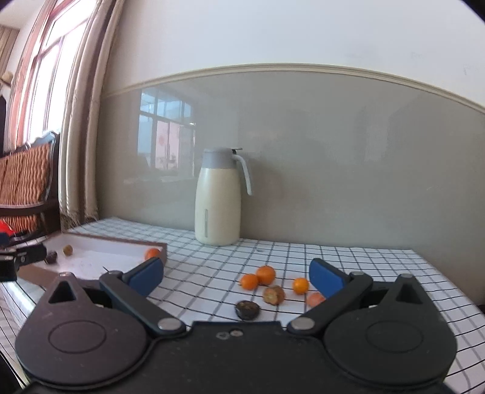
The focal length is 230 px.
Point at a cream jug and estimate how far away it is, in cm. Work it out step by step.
Location: (217, 198)
Edge pixels: (220, 245), (226, 147)
Span in the image = sqrt((226 - 220)^2 + (245 - 147)^2) = 98 px
Real span ≈ 27.3 cm
Distance = focal length * real span / span in the image = 230 * 27.3 / 98 = 64.1 cm
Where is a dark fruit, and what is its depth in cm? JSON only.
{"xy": [248, 309], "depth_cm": 31.7}
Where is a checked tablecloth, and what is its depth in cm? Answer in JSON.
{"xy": [378, 264], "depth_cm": 50.2}
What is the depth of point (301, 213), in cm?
67.7
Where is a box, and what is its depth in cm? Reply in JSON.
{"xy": [162, 247], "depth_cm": 50.1}
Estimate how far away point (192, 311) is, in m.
0.333
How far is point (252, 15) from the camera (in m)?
0.624
